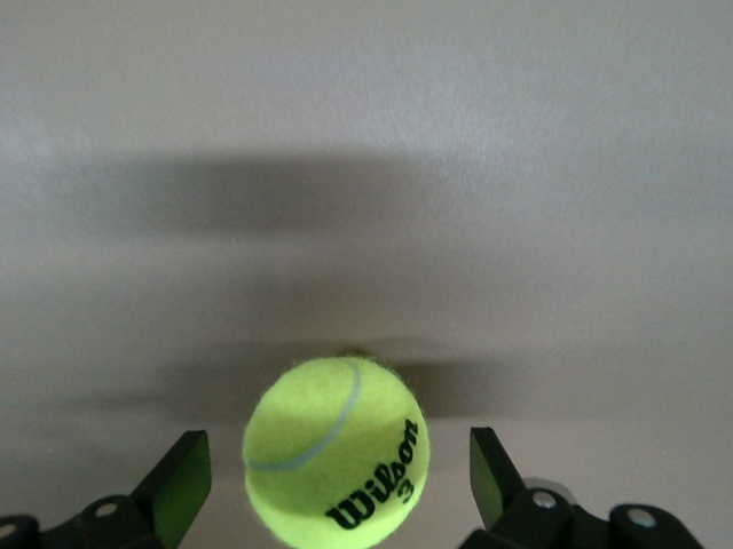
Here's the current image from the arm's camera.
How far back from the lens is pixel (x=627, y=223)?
0.18 m
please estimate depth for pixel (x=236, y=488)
0.21 m
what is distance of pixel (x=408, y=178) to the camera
0.18 m
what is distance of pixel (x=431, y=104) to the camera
0.17 m
